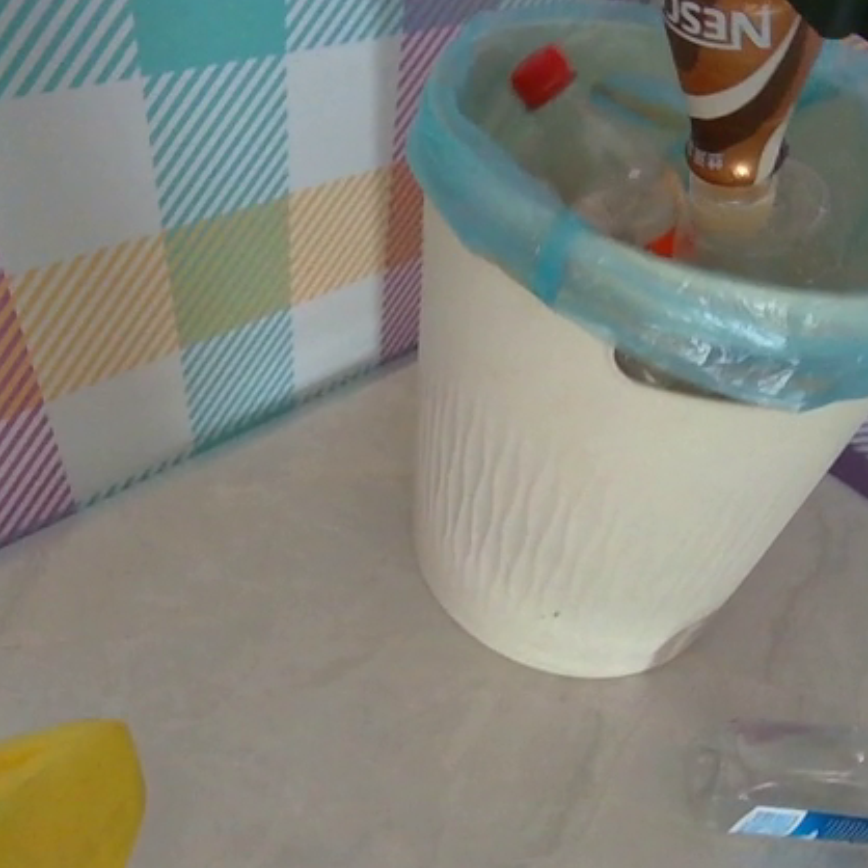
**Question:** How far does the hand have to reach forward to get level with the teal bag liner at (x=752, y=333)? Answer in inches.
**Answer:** approximately 8.1 in

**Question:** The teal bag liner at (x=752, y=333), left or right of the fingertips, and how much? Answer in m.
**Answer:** right by 0.083 m

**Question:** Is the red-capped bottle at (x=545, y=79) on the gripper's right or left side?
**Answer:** right

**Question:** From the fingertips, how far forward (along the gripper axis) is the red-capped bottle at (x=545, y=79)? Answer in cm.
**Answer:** approximately 35.9 cm

